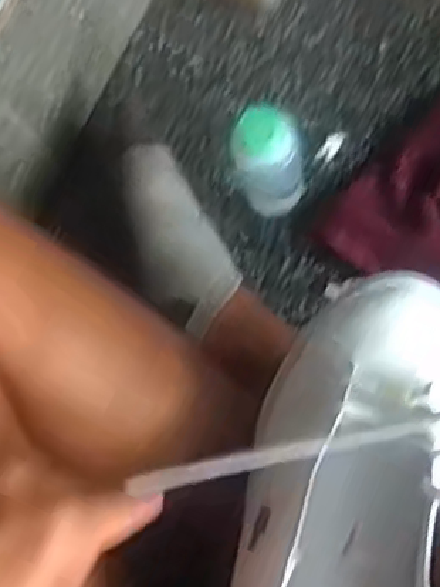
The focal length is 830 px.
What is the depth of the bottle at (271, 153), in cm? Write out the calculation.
Endpoints: (261, 102), (274, 217)
True size ≈ 8.0 cm
Size in the image = sqrt((274 - 261)^2 + (217 - 102)^2) = 116 px
Depth = focal length * true size / size in the image = 830 * 8.0 / 116 = 57.2 cm
